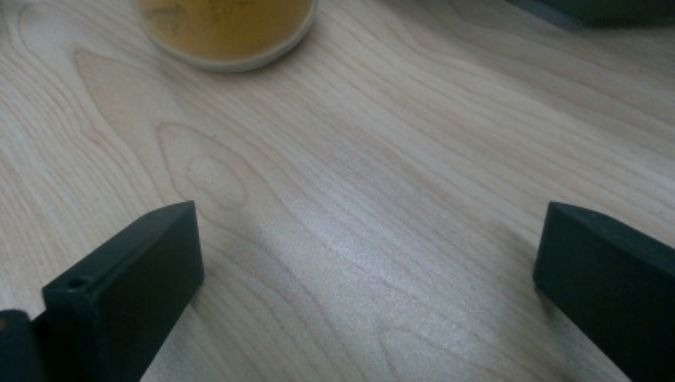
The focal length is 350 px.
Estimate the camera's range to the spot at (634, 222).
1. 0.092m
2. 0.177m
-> 1. 0.092m
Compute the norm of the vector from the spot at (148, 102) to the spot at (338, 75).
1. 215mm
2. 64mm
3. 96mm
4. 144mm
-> 2. 64mm
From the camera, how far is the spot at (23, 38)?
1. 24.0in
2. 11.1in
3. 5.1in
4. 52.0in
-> 3. 5.1in
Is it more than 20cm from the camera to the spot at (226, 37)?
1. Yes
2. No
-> 2. No
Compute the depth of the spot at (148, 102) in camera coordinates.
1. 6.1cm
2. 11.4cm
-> 2. 11.4cm
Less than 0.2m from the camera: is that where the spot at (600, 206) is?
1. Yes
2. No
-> 1. Yes
